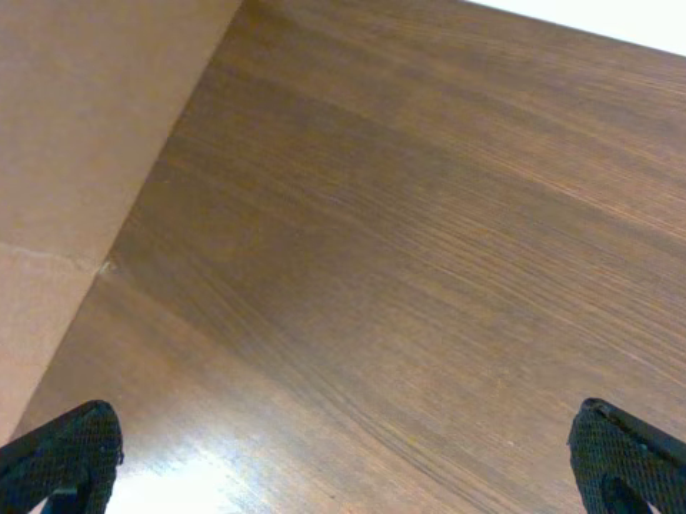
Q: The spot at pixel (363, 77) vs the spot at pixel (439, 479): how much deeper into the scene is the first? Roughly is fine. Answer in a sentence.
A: From the camera, the spot at pixel (363, 77) is more distant than the spot at pixel (439, 479) by 9 centimetres.
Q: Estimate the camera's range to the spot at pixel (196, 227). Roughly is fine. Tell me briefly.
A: The spot at pixel (196, 227) sits 51 centimetres from the camera.
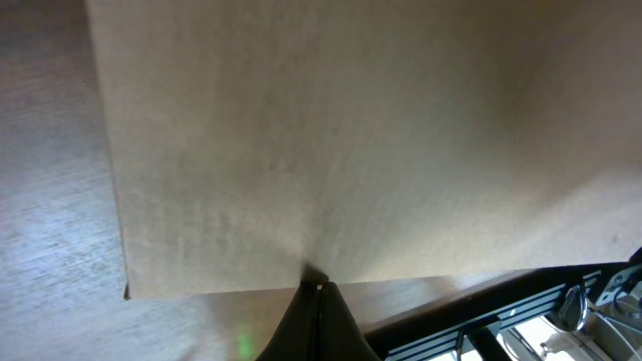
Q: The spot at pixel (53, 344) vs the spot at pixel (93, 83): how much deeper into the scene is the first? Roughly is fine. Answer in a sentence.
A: From the camera, the spot at pixel (53, 344) is more distant than the spot at pixel (93, 83) by 8 centimetres.
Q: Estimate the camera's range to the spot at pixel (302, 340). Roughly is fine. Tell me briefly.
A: The spot at pixel (302, 340) sits 6 centimetres from the camera.
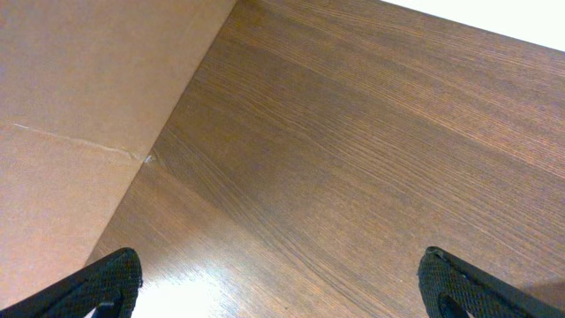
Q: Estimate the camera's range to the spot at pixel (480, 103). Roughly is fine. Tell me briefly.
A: The spot at pixel (480, 103) sits 38 centimetres from the camera.
